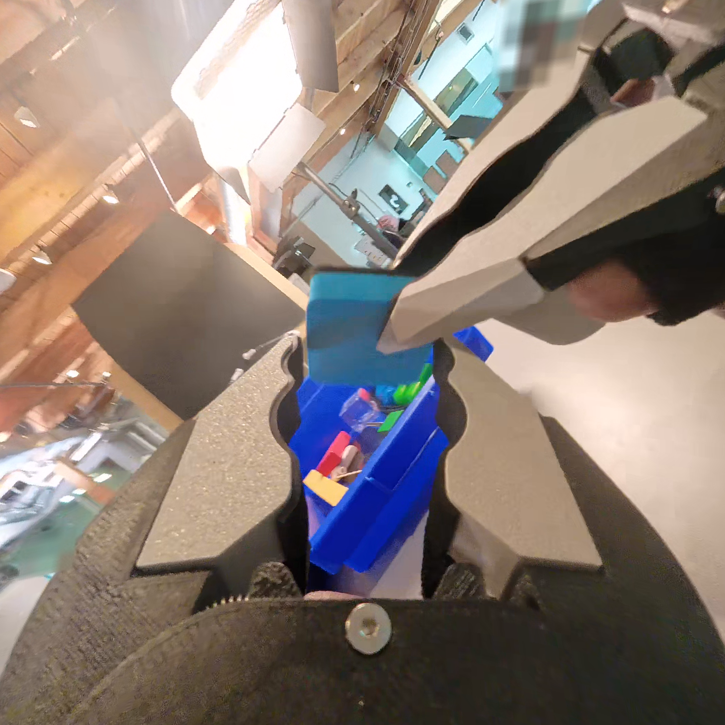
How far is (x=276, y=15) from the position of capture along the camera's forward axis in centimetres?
56.2

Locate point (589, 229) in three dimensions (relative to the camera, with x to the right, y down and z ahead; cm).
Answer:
(4.9, -2.8, 8.1)

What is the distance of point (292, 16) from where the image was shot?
58.1 cm

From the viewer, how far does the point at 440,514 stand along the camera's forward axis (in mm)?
71

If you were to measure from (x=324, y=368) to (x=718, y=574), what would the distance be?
0.149 metres

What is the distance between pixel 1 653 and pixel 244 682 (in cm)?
36.6

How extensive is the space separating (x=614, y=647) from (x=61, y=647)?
7.7cm

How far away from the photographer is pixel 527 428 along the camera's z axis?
87 millimetres

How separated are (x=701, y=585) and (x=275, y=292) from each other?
0.665 metres

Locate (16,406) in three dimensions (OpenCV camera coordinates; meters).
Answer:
(-4.307, 0.572, 4.723)

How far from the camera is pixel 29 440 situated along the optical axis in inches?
189.31

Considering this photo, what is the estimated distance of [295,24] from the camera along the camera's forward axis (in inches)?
23.36

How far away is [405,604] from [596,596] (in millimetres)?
30

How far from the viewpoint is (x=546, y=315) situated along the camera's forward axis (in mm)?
121

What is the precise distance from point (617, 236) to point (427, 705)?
9.0 centimetres

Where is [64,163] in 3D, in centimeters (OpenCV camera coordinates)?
(-233.8, -155.8, 305.8)

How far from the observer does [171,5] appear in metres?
2.276

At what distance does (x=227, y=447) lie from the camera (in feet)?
0.272
